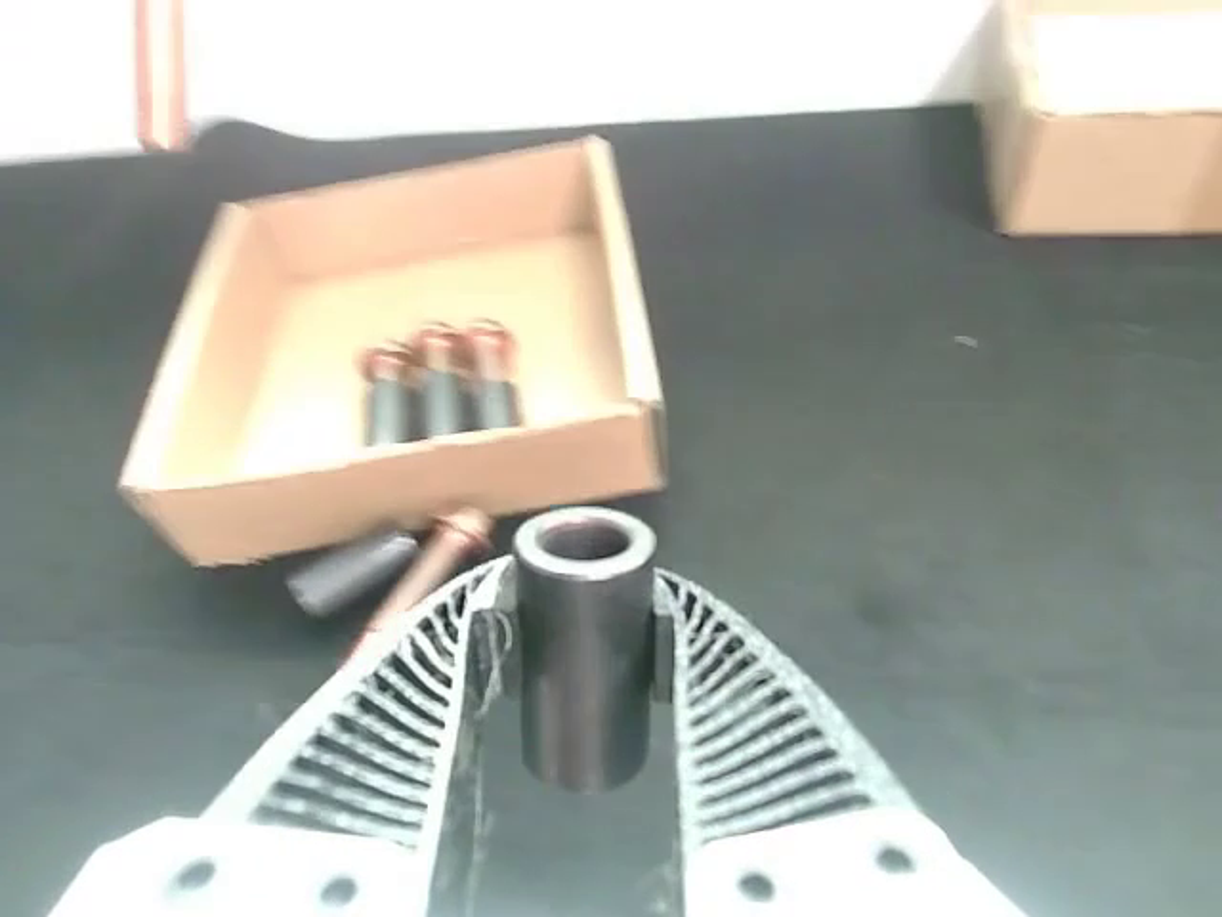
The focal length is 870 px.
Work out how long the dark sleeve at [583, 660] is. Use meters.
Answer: About 0.042 meters.
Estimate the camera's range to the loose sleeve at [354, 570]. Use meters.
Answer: Close to 0.260 meters.
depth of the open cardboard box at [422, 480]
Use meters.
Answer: The camera is 0.255 meters from the open cardboard box at [422, 480].
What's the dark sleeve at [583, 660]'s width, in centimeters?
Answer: Around 1.9 centimeters across.
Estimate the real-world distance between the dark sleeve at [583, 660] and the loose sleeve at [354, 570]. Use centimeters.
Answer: About 15.7 centimeters apart.
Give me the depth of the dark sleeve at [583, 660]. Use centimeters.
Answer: Close to 12.0 centimeters.
